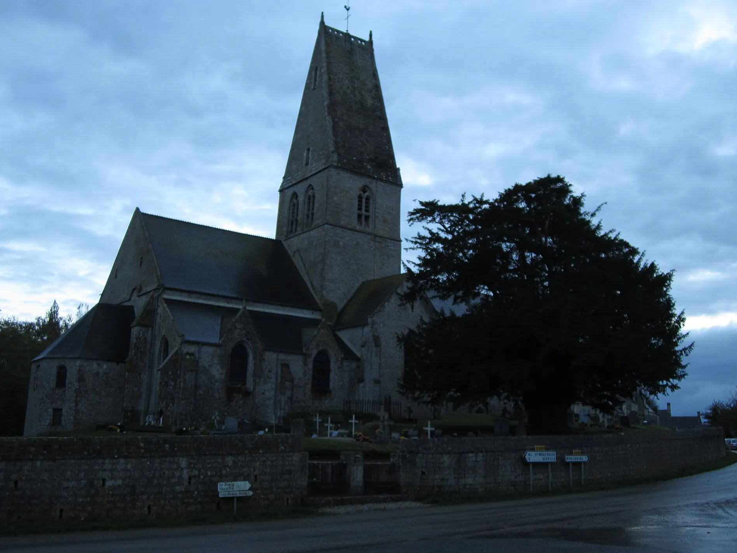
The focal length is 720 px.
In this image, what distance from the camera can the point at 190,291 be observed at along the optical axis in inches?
1483

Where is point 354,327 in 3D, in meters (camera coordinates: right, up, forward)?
(-0.81, -2.92, 40.80)

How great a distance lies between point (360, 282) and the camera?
44.8 m

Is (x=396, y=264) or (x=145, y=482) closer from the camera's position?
(x=145, y=482)

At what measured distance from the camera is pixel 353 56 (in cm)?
4897

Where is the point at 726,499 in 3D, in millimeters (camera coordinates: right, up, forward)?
(8997, -5589, 17993)

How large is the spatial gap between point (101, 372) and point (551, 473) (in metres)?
23.3

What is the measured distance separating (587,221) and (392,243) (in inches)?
764

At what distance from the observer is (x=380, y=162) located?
4724cm

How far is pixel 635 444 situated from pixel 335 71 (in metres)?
32.3

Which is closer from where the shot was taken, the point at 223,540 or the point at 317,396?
the point at 223,540

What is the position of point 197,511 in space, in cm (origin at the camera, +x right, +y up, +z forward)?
(-363, -500, 1535)

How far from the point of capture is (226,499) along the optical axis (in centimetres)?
1581

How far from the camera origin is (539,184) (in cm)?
2956

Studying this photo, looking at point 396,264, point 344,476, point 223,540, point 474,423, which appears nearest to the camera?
point 223,540

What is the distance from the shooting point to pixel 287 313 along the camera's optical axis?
135ft

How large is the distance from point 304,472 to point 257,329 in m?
21.2

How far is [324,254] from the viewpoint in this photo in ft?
143

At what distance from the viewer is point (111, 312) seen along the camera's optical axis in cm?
3798

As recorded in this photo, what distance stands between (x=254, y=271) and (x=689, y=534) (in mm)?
32760

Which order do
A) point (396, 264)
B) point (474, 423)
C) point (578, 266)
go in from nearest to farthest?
point (578, 266) < point (474, 423) < point (396, 264)

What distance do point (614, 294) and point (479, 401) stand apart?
21.9ft

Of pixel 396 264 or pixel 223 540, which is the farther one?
pixel 396 264
